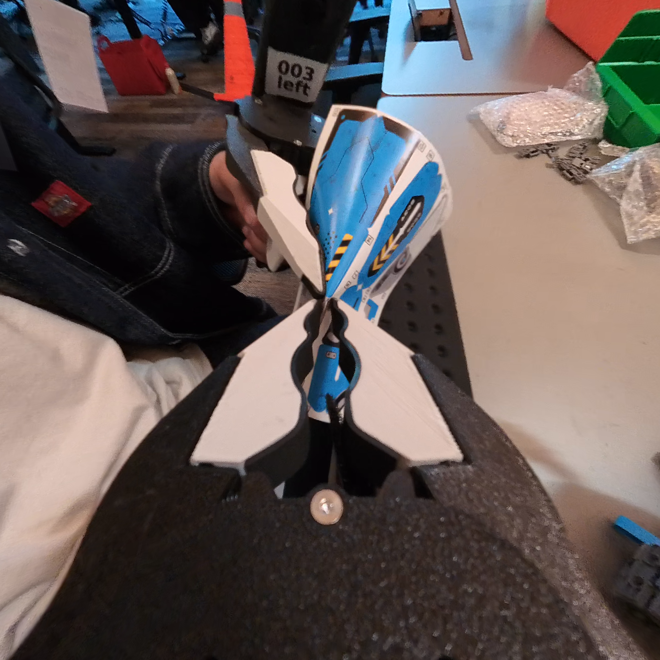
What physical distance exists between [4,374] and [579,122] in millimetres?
667

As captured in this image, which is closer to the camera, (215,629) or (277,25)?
(215,629)

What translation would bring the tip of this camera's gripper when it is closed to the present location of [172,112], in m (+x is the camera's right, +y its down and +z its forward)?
(-1.206, -1.647, 1.968)

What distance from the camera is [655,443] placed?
204 millimetres

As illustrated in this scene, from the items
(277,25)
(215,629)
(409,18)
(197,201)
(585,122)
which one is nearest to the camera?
(215,629)

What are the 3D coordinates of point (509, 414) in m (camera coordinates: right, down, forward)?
(0.143, 0.067, 0.221)

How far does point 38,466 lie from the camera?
174 mm

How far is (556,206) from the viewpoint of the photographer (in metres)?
0.338

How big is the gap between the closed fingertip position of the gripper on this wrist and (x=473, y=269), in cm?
21.8

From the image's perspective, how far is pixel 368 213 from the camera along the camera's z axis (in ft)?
0.475

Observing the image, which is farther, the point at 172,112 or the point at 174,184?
the point at 172,112

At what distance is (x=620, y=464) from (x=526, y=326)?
12.0 cm

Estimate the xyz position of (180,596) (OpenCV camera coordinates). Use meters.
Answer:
(-0.022, 0.040, 0.041)

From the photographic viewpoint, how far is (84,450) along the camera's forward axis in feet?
0.638

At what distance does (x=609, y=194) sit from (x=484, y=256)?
188 millimetres

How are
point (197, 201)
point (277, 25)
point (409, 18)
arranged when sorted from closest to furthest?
point (277, 25) → point (197, 201) → point (409, 18)

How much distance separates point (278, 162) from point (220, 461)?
173 mm

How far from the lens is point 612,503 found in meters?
0.188

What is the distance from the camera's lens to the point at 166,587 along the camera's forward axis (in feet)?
0.138

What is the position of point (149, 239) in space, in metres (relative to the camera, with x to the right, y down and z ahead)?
(-0.173, -0.087, 0.266)

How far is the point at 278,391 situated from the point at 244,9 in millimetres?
3902

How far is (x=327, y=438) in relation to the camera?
21.2 centimetres

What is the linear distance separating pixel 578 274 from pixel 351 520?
0.356 metres

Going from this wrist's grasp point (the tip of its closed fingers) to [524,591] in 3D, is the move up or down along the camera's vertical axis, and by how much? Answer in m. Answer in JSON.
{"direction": "down", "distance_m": 0.054}

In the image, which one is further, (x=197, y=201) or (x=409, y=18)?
(x=409, y=18)

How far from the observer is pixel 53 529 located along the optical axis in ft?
0.561

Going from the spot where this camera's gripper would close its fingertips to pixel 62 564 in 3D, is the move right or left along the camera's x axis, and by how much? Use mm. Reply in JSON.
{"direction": "left", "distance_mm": 165}
